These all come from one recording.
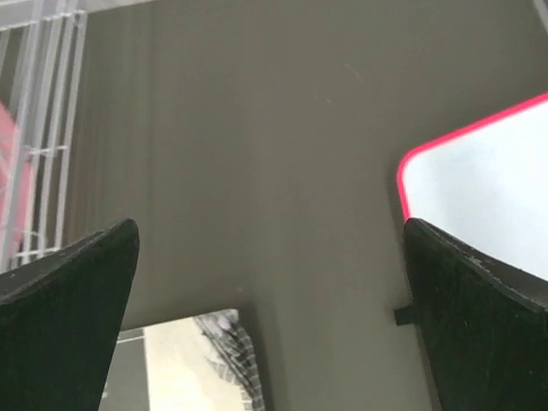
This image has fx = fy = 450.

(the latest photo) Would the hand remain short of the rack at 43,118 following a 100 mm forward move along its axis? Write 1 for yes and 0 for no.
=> 1
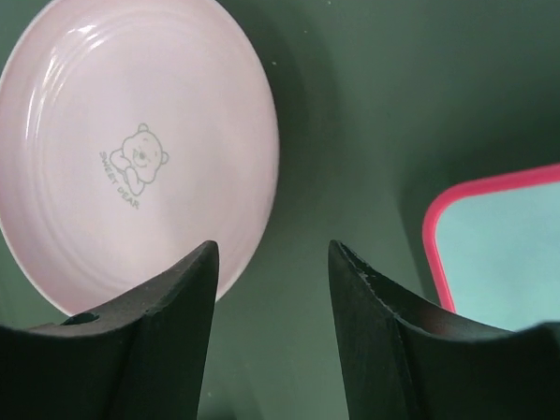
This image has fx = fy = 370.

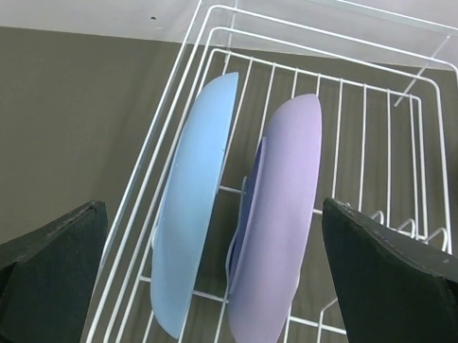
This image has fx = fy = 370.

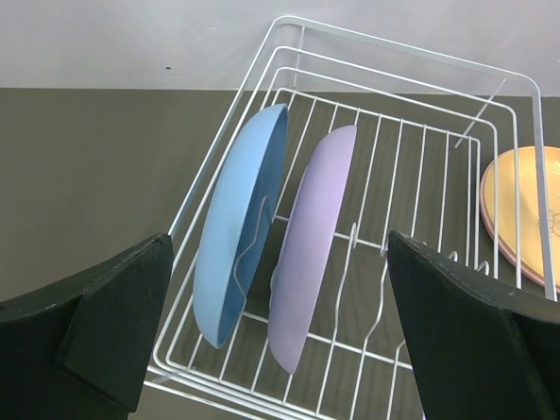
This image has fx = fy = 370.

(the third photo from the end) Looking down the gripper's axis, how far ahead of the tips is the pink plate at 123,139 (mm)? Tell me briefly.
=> 89 mm along the approach axis.
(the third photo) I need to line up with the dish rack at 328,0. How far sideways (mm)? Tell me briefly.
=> Roughly 136 mm right for the dish rack at 328,0.
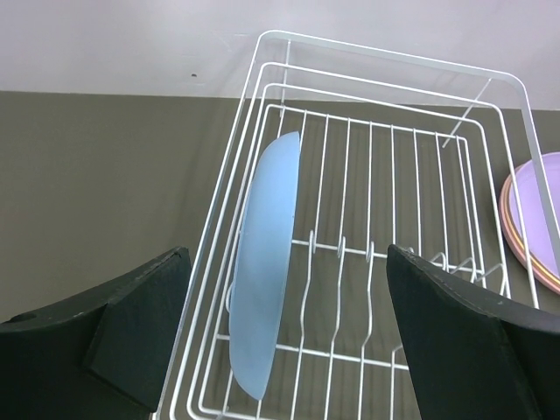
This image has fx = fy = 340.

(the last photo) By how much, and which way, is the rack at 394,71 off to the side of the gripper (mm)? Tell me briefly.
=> That's 142 mm right.
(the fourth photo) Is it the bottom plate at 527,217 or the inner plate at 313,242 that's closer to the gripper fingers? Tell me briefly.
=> The nearer one: the inner plate.
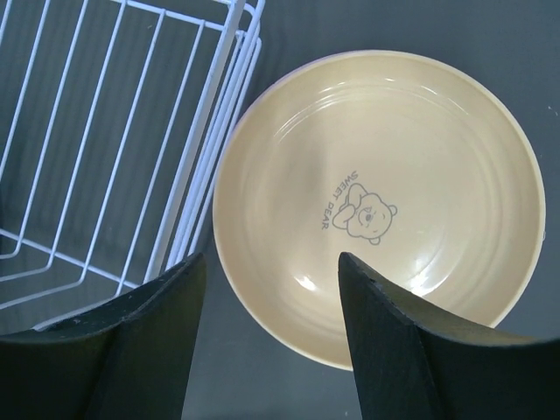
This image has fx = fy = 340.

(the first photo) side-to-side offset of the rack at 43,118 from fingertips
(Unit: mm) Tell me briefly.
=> Best guess: 257 mm left.
